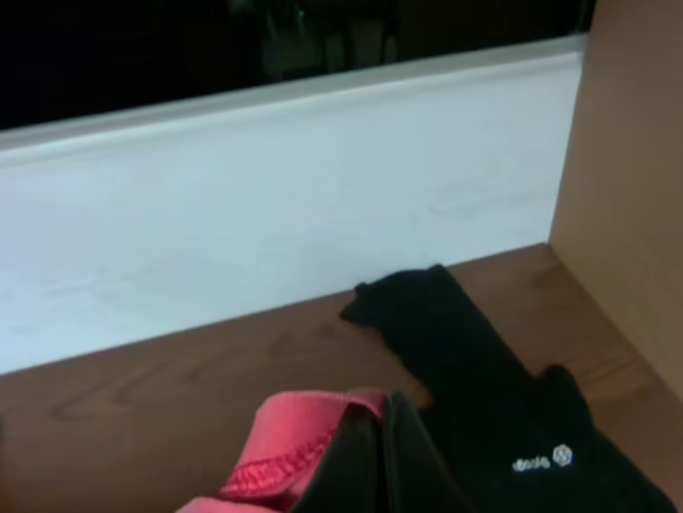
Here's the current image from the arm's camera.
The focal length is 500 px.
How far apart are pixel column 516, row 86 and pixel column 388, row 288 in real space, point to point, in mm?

387 mm

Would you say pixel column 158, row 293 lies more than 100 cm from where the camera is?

no

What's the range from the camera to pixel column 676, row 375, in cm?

It's roughly 67.3 cm from the lens.

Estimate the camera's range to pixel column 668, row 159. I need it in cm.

Estimated at 59.3 cm.

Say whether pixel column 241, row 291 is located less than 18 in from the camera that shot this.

no

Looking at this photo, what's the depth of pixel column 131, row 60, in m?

0.654 m from the camera.

